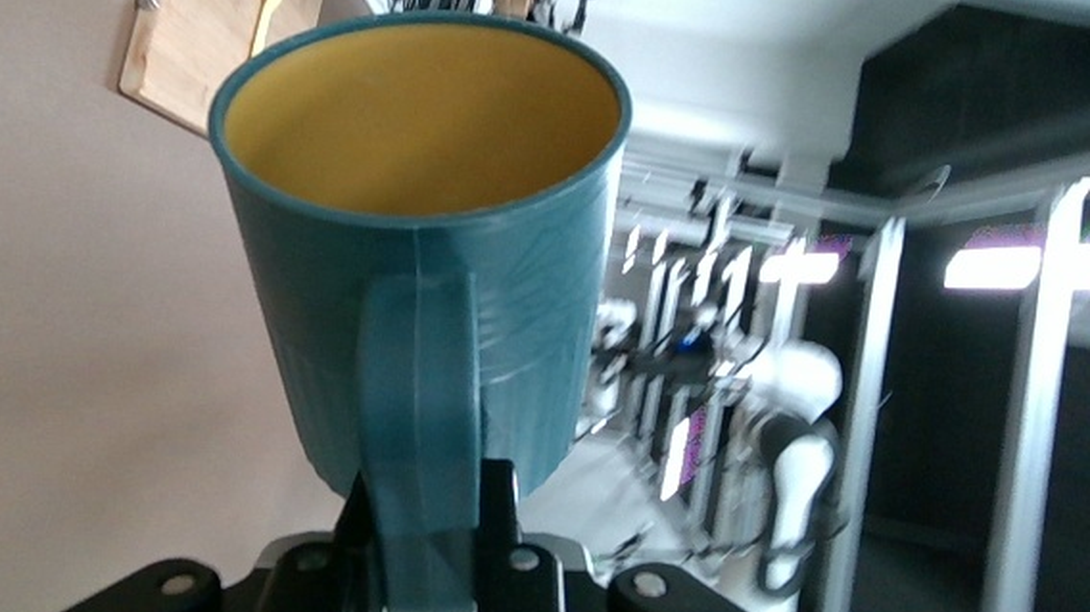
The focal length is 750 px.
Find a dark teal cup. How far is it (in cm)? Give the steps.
Location: (423, 162)
Endpoints: (390, 18), (529, 489)
Size in pixels = √((529 - 390)² + (489 - 18)²) = 491 px
Physical size ≈ 10.1 cm
Depth = focal length × physical size / size in pixels = 750 × 10.1 / 491 = 15.4 cm
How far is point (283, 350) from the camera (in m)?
0.133
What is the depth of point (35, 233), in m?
0.464
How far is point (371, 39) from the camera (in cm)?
15.4
